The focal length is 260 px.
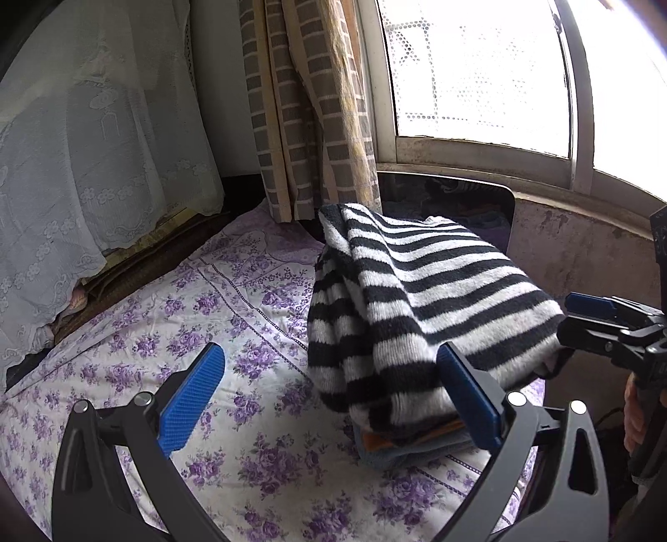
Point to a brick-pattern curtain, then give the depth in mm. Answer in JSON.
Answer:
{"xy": [312, 125], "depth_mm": 455}

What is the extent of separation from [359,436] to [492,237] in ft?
1.588

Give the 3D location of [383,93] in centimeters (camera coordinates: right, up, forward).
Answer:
(13.9, 47.0, 54.1)

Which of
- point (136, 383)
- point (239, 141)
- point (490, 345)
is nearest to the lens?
point (490, 345)

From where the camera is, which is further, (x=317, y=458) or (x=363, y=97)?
(x=363, y=97)

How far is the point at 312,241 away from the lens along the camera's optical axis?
0.581m

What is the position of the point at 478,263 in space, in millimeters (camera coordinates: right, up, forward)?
(126, 8, 191)

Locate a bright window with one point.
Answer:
[479,71]

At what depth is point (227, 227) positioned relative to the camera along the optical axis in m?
0.600

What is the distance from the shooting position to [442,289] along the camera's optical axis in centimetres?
17.4

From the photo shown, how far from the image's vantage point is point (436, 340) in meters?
0.128

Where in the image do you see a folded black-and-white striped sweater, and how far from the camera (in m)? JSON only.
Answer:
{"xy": [417, 300], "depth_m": 0.170}

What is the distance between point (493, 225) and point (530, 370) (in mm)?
455

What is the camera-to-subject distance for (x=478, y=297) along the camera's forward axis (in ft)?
0.527

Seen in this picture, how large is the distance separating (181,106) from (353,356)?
2.801 ft

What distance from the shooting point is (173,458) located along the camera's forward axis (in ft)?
0.711

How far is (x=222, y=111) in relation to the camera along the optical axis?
66.8cm

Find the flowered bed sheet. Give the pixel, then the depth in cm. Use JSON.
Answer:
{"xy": [209, 312], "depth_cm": 44.7}

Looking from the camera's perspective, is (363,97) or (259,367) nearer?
(259,367)

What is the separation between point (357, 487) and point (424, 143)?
2.299ft

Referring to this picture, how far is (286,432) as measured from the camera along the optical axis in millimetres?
261

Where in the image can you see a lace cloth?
[84, 167]
